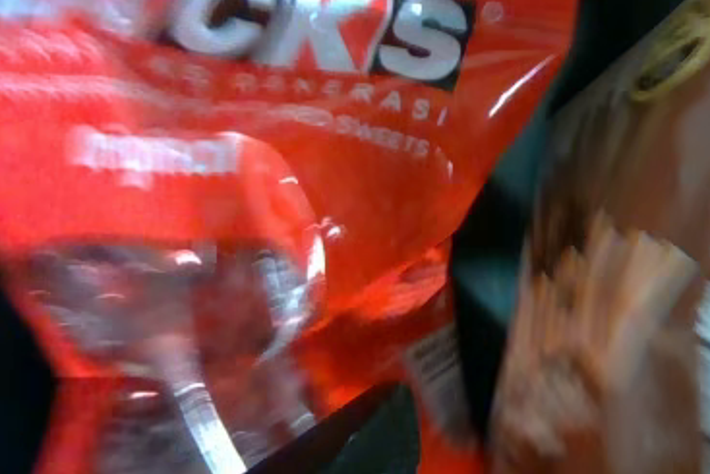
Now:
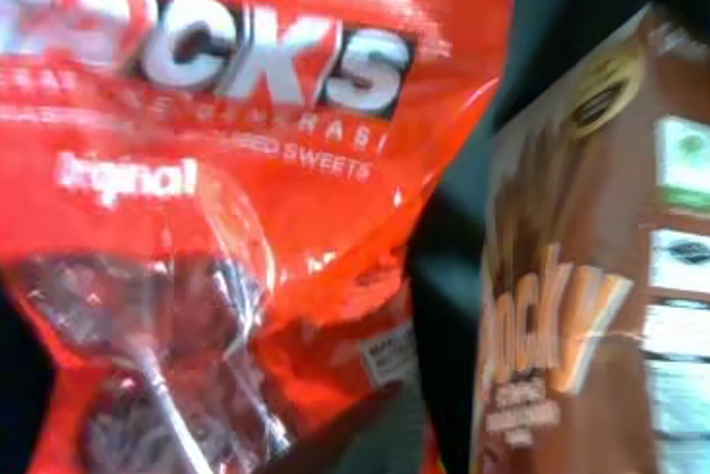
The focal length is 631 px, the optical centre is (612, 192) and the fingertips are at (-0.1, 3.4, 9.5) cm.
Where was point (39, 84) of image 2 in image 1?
[53, 50]
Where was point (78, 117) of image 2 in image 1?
[99, 87]
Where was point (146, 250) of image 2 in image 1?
[179, 237]
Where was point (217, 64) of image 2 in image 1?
[254, 30]
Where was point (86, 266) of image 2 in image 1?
[104, 258]
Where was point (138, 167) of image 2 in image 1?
[169, 142]
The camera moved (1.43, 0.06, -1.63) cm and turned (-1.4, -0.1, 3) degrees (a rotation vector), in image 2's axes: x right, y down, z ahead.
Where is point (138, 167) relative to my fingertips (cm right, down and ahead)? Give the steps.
In image 1: (169, 142)
Lens distortion: too large to triangulate
Depth by eye ≈ 11.9 cm
Right of the camera ≈ -9.1 cm
Down from the camera ≈ -0.5 cm
Offset = (right, down, depth) − fingertips = (-9.1, -0.5, 11.9) − (-0.1, 3.4, 9.5) = (-9.0, -3.9, 2.4) cm
Would closing now pinch that exact spot? no
